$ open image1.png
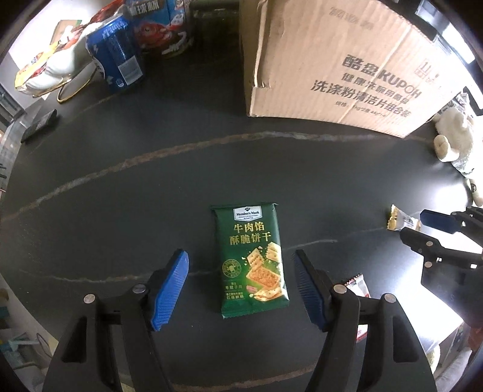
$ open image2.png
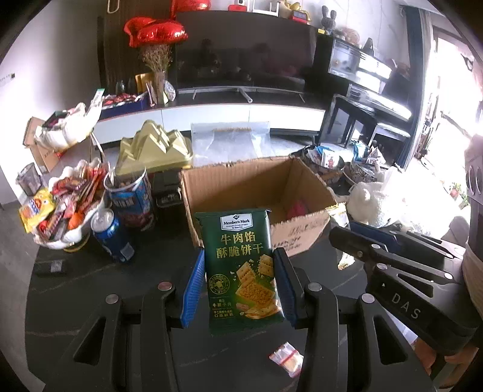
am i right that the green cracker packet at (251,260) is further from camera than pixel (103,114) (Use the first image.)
No.
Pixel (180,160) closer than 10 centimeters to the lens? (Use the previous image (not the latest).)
No.
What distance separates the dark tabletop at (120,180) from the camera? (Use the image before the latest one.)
15.5 centimeters.
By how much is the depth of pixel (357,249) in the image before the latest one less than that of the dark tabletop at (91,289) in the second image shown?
12.7 centimeters.
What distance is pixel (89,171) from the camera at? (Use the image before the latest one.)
15.7 centimeters.
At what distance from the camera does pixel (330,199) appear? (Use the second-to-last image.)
15.5 centimeters.
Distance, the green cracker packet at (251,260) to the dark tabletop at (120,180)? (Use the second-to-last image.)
14.3 centimeters.
